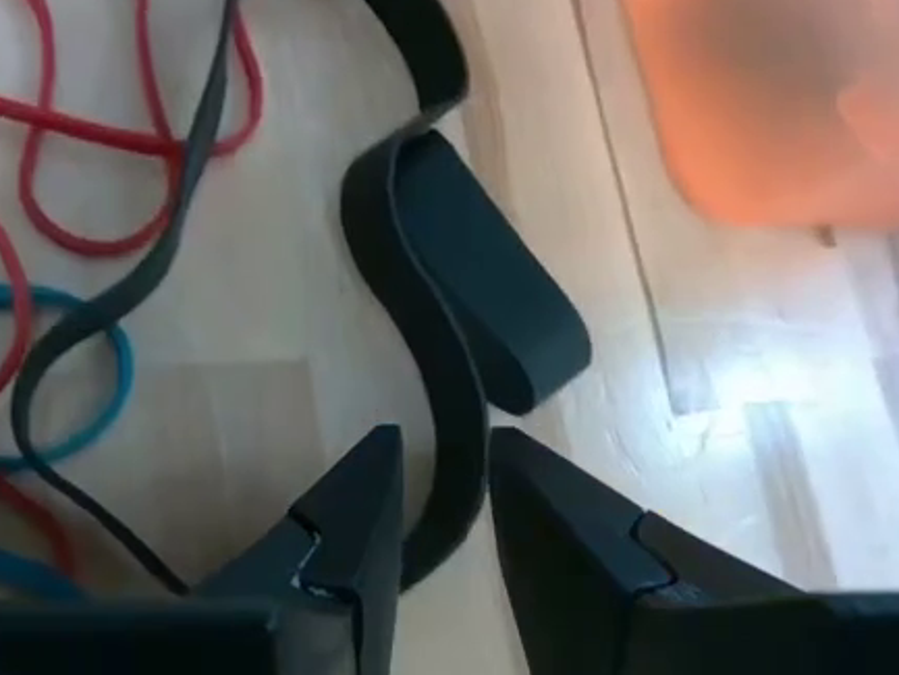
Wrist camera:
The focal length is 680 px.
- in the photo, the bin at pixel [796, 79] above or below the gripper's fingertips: above
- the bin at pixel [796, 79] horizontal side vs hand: right
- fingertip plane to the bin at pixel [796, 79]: 2.4 inches
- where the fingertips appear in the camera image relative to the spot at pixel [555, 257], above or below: below
